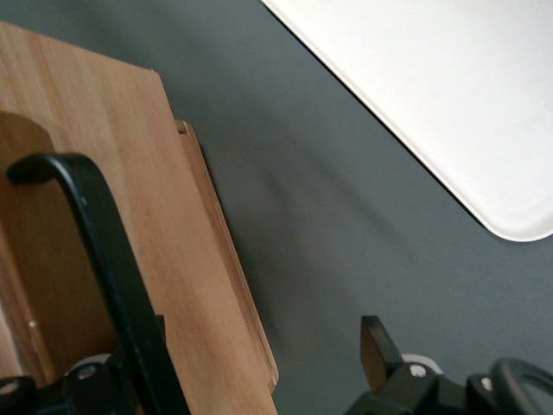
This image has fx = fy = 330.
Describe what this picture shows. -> A close view of a grey surface with a wooden object and a curved black bar on the left, a white rounded-corner panel or tray at the upper right, and black gripper parts along the bottom edge.
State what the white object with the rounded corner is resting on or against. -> It is against a plain grey surface.
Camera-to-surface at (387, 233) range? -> 341mm.
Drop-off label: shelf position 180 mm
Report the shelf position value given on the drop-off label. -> 180 mm
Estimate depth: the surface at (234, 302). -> 221mm.
